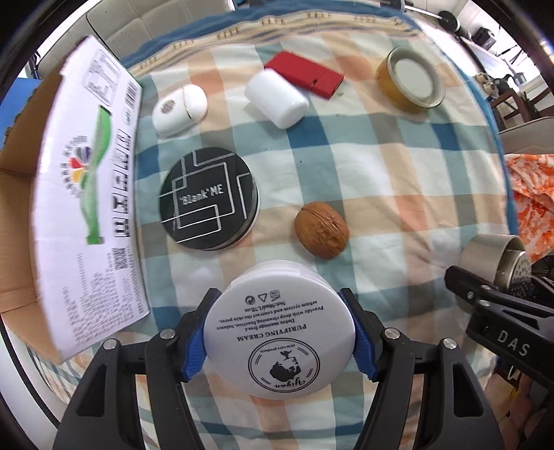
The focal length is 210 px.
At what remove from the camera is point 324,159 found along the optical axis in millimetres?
160

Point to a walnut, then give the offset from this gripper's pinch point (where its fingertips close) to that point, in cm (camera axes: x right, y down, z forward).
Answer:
[321, 229], offset (3.1, -3.9, 1.7)

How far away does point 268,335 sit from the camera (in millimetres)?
83

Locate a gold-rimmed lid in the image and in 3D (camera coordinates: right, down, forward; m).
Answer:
(410, 80), at (0.128, -0.149, 0.134)

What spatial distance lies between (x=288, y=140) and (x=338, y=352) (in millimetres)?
154

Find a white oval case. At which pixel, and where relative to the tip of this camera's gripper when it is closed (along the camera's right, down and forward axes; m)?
[180, 110], offset (-0.091, -0.151, 0.028)

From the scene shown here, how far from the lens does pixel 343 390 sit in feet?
0.497

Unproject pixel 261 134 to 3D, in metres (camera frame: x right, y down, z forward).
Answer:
(-0.013, -0.084, 0.164)

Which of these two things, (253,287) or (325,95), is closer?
(253,287)

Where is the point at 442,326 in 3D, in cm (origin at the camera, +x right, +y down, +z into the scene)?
(16.1, 8.9, 14.8)

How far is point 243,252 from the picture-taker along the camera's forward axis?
0.536ft

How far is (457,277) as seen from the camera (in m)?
0.123

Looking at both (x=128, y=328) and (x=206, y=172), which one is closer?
(x=206, y=172)

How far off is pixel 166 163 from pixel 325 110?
0.151 meters

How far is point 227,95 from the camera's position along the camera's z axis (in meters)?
0.165

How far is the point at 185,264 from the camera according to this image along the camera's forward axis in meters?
0.165

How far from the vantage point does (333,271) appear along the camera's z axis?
0.159m

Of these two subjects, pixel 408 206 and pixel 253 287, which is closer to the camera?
pixel 253 287

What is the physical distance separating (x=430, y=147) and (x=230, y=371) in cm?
23.1

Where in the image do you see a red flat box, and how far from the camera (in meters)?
(305, 73), 0.156 meters

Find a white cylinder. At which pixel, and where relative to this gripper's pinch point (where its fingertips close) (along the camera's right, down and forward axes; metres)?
[276, 98], offset (-0.001, -0.144, 0.014)

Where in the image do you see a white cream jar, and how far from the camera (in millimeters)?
(279,332), 83 millimeters

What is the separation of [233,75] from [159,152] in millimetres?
105
